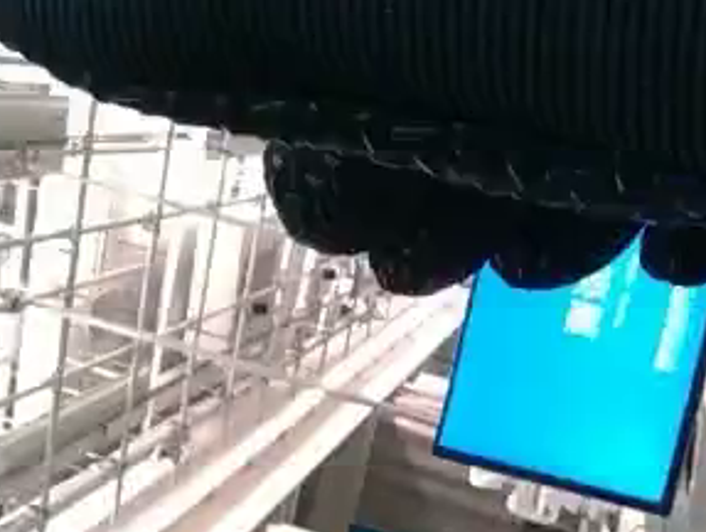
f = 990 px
Q: Along the viewing direction, how far away is the surface at (618,181), in millimetres? A rough figure will do.
A: 65
Q: Distance, the surface at (626,121) to the surface at (618,181), in millimetres? A rough figure will do.
A: 5
Q: the depth at the surface at (397,18), in millimetres? A rough figure will do.
A: 65
Q: Work out how far the surface at (333,3) is from the camera's viewpoint. Answer in millimetres. A rough figure will do.
A: 67
Q: How far off is the surface at (333,3) from the surface at (397,18), in millimetres? A rough figure will do.
A: 5
Q: What's the range from the camera to the surface at (603,30), in millimetres? A rough figure will do.
A: 60
Q: Quick one: depth of the surface at (493,139), in millimetres? A rough figure will do.
A: 66
